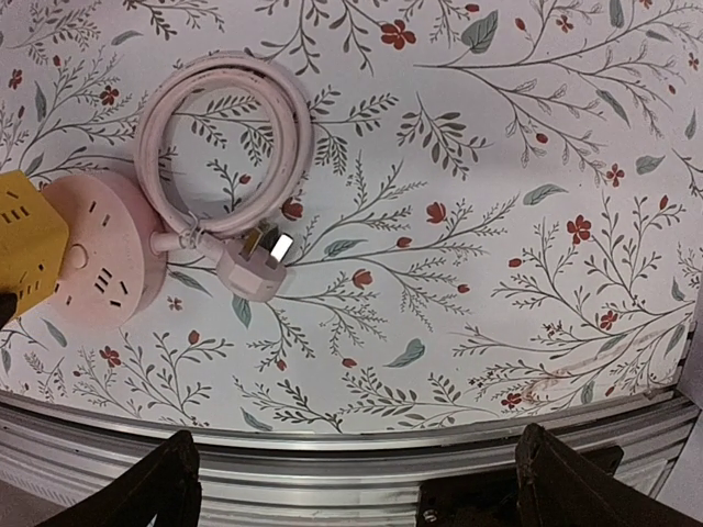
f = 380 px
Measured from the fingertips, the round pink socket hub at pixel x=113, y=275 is 175 millimeters away.
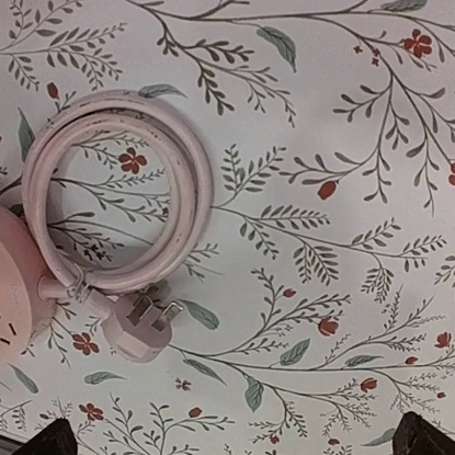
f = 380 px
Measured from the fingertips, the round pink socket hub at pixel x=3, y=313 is 163 millimeters away.
